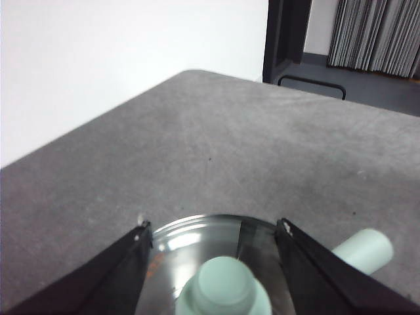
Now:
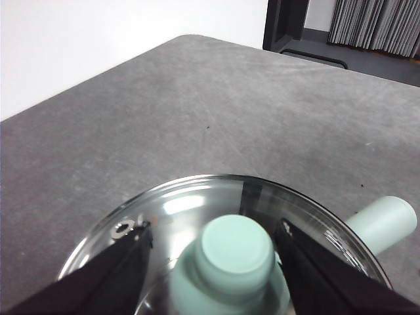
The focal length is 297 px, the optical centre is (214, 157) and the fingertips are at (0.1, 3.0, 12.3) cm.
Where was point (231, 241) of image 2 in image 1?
[223, 280]
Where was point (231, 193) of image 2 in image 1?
[230, 230]
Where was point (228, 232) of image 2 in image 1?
[220, 273]
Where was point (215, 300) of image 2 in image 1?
out of view
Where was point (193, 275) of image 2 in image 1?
[192, 304]
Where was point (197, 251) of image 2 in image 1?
[195, 286]
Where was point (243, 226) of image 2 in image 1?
[231, 267]
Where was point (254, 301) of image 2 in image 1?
out of view
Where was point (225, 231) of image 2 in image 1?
[217, 272]
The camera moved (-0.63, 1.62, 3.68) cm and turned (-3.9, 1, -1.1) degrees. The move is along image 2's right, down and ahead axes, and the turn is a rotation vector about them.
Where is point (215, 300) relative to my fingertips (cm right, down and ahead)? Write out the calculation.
In image 1: out of view, so can't triangulate
Estimated depth ≈ 11.0 cm
Right of the camera = (x - centre x) * depth / focal length = (215 - 214) * 11.0 / 297 = 0.0 cm
Down from the camera = (y - centre y) * depth / focal length = (300 - 157) * 11.0 / 297 = 5.3 cm
From the fingertips = (right, down, depth) - fingertips = (0.0, 5.3, 11.0) - (0.1, 3.0, 12.3) = (-0.1, 2.3, -1.3) cm
Between the fingers? maybe
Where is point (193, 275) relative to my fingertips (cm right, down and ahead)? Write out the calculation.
In image 1: (192, 304)
Lens distortion: small
With the camera's turn undone = (192, 304) rotated by (3.9, -1, 1.1) degrees = (185, 279)
Disparity in x = 185 - 193 = -8 px, too small to triangulate
Estimated depth ≈ 11.4 cm
Right of the camera = (x - centre x) * depth / focal length = (193 - 214) * 11.4 / 297 = -0.8 cm
Down from the camera = (y - centre y) * depth / focal length = (275 - 157) * 11.4 / 297 = 4.5 cm
From the fingertips = (right, down, depth) - fingertips = (-0.8, 4.5, 11.4) - (0.1, 3.0, 12.3) = (-0.9, 1.5, -0.9) cm
Between the fingers? maybe
